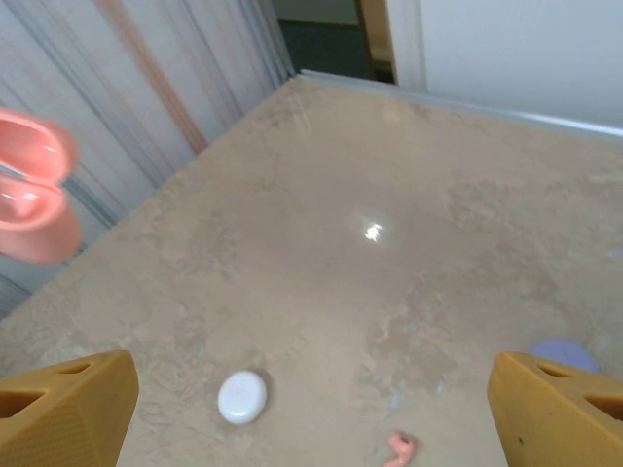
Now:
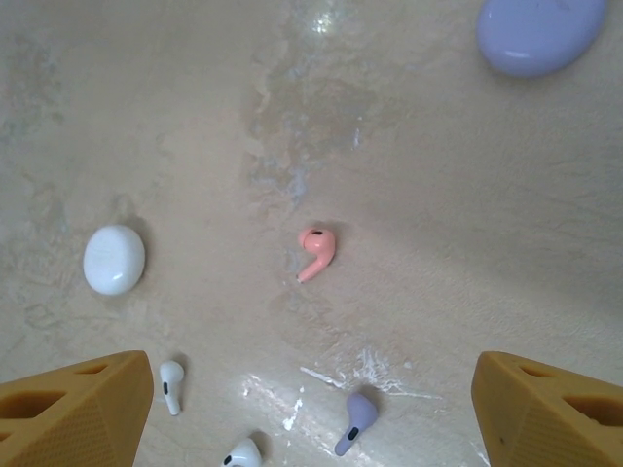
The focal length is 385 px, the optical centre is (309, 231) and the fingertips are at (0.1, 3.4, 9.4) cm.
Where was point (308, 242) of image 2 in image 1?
[397, 445]
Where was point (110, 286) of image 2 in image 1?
[234, 416]
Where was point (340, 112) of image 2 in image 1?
[432, 365]
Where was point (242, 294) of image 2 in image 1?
[334, 462]
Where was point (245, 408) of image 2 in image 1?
out of view
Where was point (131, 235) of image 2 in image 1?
[262, 385]
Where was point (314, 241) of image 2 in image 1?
[401, 446]
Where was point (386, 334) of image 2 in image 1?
out of view
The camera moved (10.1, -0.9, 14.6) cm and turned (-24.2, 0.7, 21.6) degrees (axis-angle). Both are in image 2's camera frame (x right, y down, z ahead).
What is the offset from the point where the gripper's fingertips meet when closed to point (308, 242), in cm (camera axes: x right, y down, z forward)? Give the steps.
Match in image 1: (397, 445)
Lens distortion: small
With the camera's turn undone = (397, 445) rotated by (24.2, -0.7, -21.6) degrees = (419, 227)
Parallax in x = 419 - 308 = 111 px
Pixels from centre = 419 - 309 = 110 px
Depth = (focal length × move right - pixels from centre × move ahead) / parallax = (385 × 10.1 - 110 × 14.6) / 111 = (3888.5 - 1606) / 111 = 2282.5 / 111 = 20.6 cm
Right of the camera = (x - centre x) × depth / focal length = (308 - 309) × 20.6 / 385 = -0.1 cm
Down from the camera = (y - centre y) × depth / focal length = (242 - 231) × 20.6 / 385 = 0.6 cm
Offset = (right, down, depth) - fingertips = (-0.1, 0.6, 20.6) - (0.1, 3.4, 9.4) = (-0.2, -2.8, 11.2) cm
If I closed now, would that point be between the fingertips? no
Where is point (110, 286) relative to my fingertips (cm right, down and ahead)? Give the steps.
Match in image 1: (234, 416)
Lens distortion: small
With the camera's turn undone = (234, 416) rotated by (24.2, -0.7, -21.6) degrees = (275, 258)
Parallax in x = 275 - 110 = 165 px
Pixels from centre = 275 - 309 = -34 px
Depth = (focal length × move right - pixels from centre × move ahead) / parallax = (385 × 10.1 - (-34) × 14.6) / 165 = (3888.5 - (-496.4)) / 165 = 4384.9 / 165 = 26.6 cm
Right of the camera ≈ -13.9 cm
Down from the camera ≈ 3.9 cm
Offset = (right, down, depth) - fingertips = (-13.9, 3.9, 26.6) - (0.1, 3.4, 9.4) = (-14.0, 0.5, 17.2) cm
If I closed now, would that point be between the fingertips? no
